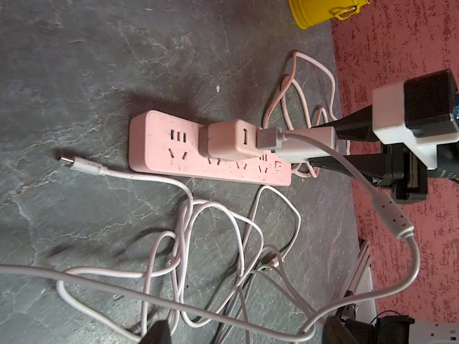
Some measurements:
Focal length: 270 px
<question>For alignment with the pink power strip, would you move the gripper left or right?</question>
<answer>Left</answer>
<question>What's the along-axis gap between the gripper tips and the pink power strip?</question>
<answer>5.6 in</answer>
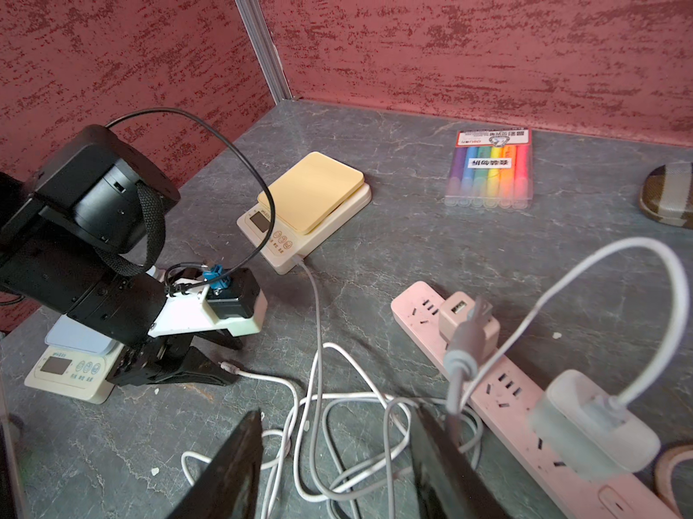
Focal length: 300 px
<question>For alignment with the white plug seen at (606, 443), would you move the gripper left or right?</question>
<answer>Right</answer>
<question>What's the along-axis gap between the gripper tips and the white plug seen at (606, 443)?</question>
<answer>1.4 in</answer>
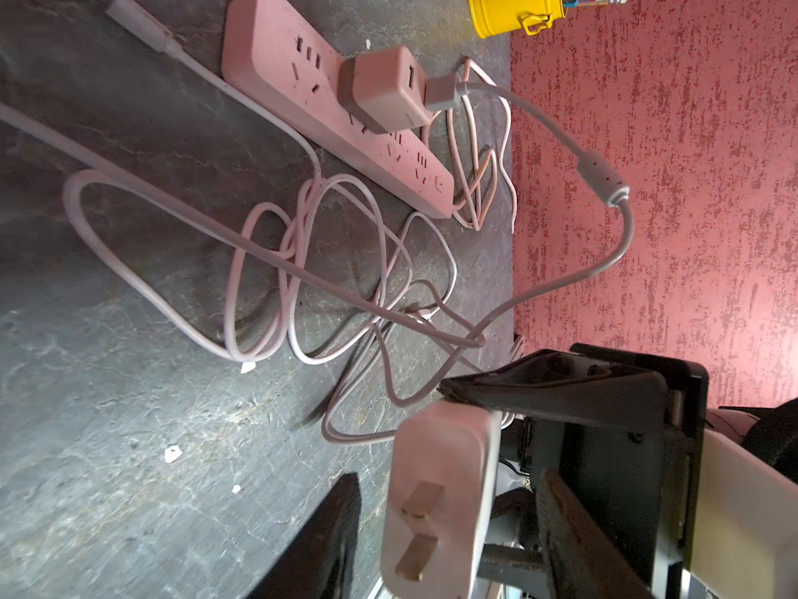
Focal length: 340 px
<question>For alignment with the power strip seen at (281, 63), would you move the gripper left or right?</question>
<answer>Left</answer>
<question>What's the along-axis gap between the gripper tips and the power strip seen at (281, 63)?</question>
<answer>5.3 in</answer>
